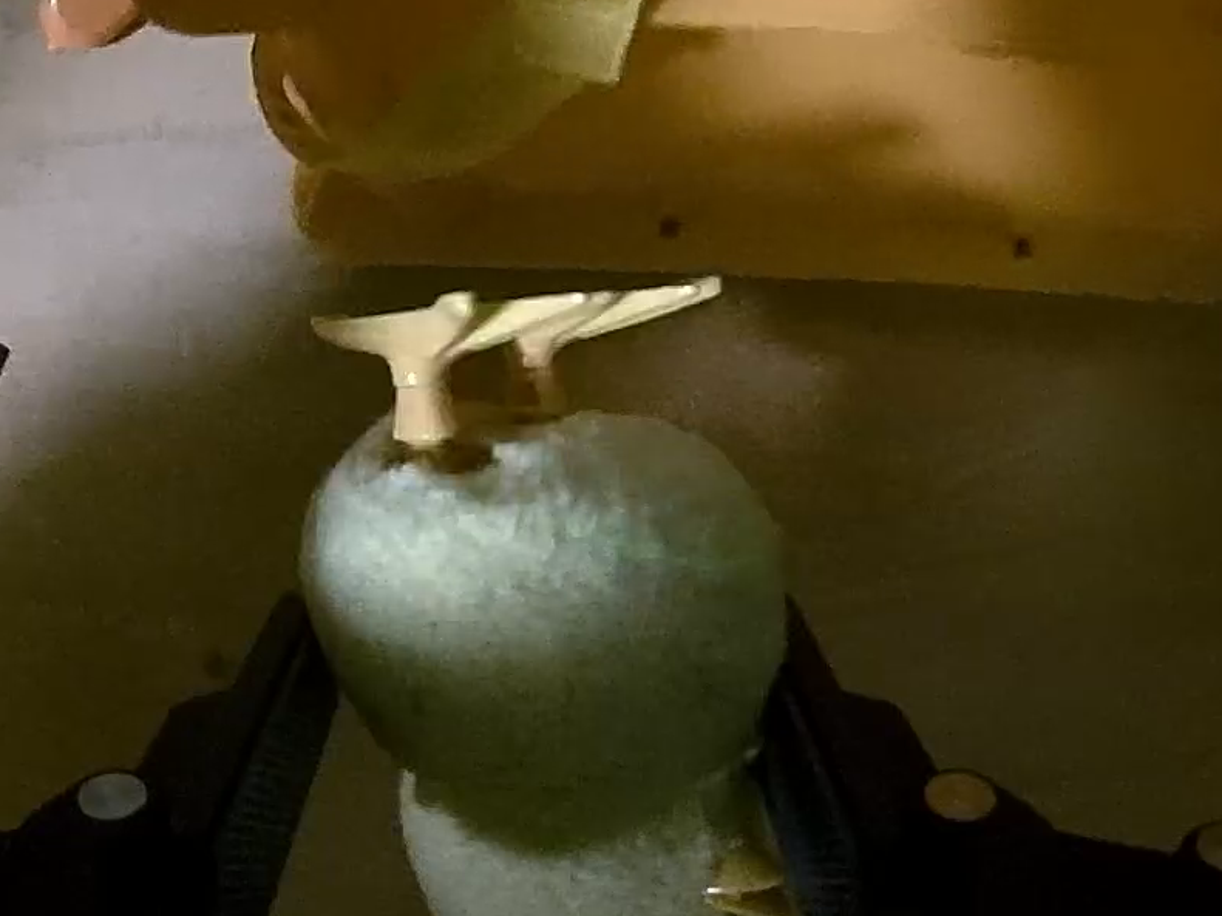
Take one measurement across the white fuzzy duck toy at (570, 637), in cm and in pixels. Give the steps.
Actual size ≈ 4.6 cm
Edge pixels: (337, 685), (787, 594)
Size in the image = √((787 − 337)² + (685 − 594)²) = 459 px
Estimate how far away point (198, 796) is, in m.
0.072
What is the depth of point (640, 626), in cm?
8.2
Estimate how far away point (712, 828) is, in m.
0.088
